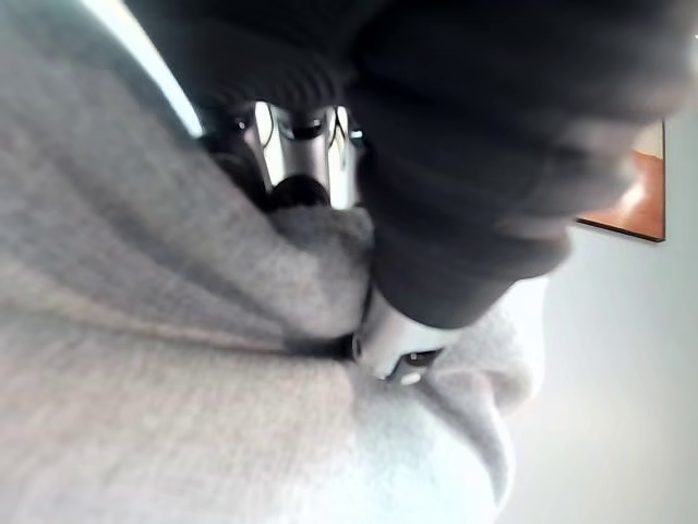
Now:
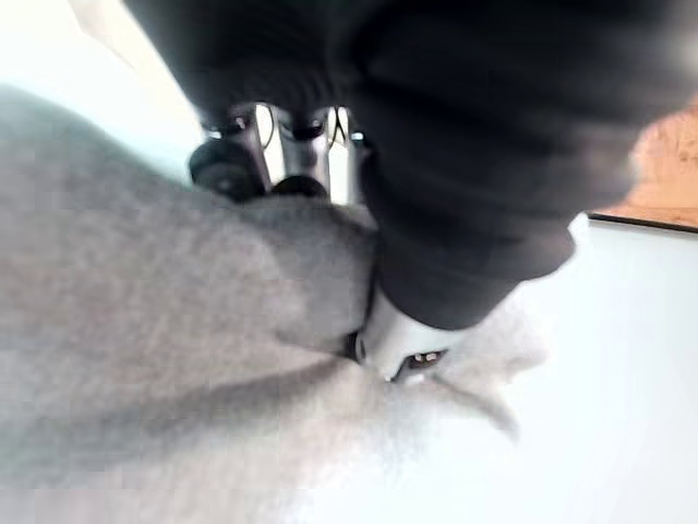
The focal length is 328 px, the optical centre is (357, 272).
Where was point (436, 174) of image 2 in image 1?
on the gripper
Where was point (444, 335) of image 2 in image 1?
on the gripper
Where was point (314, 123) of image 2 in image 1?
on the gripper
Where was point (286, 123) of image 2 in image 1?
on the gripper
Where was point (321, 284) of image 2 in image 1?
hidden
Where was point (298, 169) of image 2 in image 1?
on the gripper
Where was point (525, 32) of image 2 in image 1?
on the gripper
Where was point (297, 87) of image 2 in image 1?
on the gripper
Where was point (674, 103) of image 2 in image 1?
on the gripper
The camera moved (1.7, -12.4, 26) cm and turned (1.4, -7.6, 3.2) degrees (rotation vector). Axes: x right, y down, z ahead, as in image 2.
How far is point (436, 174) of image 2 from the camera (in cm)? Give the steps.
Match in image 1: it moves with the camera, so can't triangulate
Estimated depth ≈ 6.5 cm
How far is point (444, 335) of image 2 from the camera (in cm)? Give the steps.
Match in image 1: it moves with the camera, so can't triangulate
Estimated depth ≈ 10.6 cm
